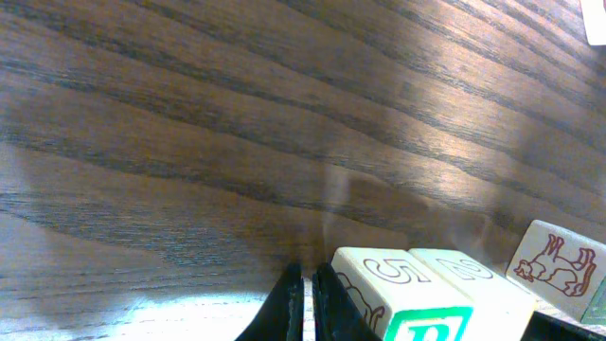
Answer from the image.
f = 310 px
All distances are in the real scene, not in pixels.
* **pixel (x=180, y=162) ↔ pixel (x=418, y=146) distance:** 7.2 centimetres
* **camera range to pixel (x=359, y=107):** 8.7 centimetres
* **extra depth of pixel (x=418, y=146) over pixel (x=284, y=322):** 3.7 centimetres
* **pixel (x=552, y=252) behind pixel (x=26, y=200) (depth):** 6.2 centimetres
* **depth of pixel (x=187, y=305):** 8.5 centimetres
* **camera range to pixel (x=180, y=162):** 7.3 centimetres
